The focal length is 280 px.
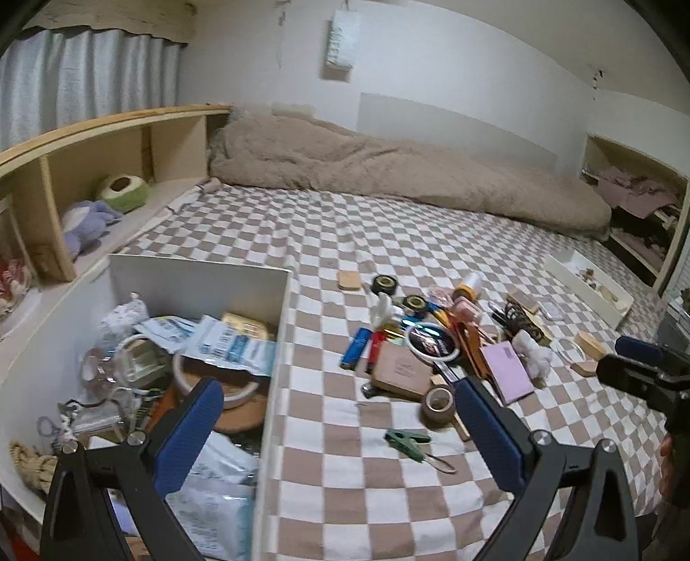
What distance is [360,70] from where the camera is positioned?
978mm

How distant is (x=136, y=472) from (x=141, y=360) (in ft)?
0.838

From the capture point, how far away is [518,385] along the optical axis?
31.9 centimetres

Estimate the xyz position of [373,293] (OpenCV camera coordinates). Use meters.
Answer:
(0.052, 0.024, 0.496)

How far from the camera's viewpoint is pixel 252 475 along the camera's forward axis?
0.156 m

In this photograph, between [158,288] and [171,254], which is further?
[171,254]

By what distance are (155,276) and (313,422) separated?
26.2 centimetres

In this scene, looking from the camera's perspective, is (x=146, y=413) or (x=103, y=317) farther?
(x=103, y=317)

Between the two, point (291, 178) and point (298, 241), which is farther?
point (291, 178)

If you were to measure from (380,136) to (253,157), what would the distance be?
1.967 feet

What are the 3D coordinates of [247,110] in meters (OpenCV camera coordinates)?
(-0.402, -0.730, 0.957)

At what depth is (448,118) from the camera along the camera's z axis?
3.576 ft

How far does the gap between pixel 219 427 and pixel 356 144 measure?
3.408 ft

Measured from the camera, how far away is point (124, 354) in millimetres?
224

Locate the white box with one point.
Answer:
(276, 351)

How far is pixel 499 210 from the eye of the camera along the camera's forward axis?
38.75 inches

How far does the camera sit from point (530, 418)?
0.280 meters

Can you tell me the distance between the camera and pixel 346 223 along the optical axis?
28.70 inches
